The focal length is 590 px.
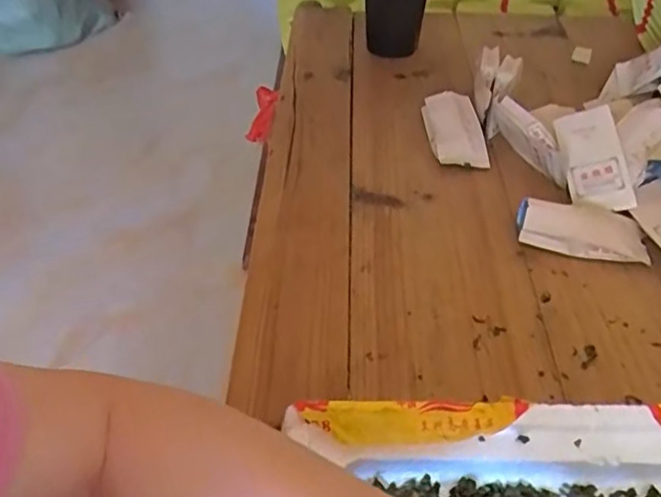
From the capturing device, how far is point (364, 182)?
1.931ft

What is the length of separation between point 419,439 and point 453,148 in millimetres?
358

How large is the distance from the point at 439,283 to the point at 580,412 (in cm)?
16.5

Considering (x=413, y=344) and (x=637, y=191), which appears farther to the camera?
(x=637, y=191)

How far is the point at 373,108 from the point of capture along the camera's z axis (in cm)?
70.2

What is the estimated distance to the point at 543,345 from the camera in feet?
1.469

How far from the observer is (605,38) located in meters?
0.816

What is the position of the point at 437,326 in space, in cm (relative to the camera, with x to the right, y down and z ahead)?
(8.3, 6.0, 45.7)

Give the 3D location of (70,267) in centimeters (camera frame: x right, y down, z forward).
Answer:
(-60.4, 4.3, 137.3)

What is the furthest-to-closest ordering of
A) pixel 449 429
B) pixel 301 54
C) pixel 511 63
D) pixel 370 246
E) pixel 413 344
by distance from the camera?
pixel 301 54
pixel 511 63
pixel 370 246
pixel 413 344
pixel 449 429

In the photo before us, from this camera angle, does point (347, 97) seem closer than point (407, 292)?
No

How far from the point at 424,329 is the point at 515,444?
129 mm

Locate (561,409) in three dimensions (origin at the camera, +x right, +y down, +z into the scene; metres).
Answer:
(0.135, 0.094, 0.345)

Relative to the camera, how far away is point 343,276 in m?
0.495

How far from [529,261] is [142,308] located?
1066mm

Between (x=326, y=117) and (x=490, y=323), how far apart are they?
33.2 centimetres

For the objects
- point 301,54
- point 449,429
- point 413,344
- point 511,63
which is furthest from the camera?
point 301,54

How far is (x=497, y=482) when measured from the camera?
1.125ft

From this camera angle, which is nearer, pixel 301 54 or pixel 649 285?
pixel 649 285

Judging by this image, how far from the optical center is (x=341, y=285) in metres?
0.487

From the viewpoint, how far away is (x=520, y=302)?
47.6 cm

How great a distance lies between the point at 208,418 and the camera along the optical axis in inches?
11.36

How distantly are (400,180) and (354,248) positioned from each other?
107mm
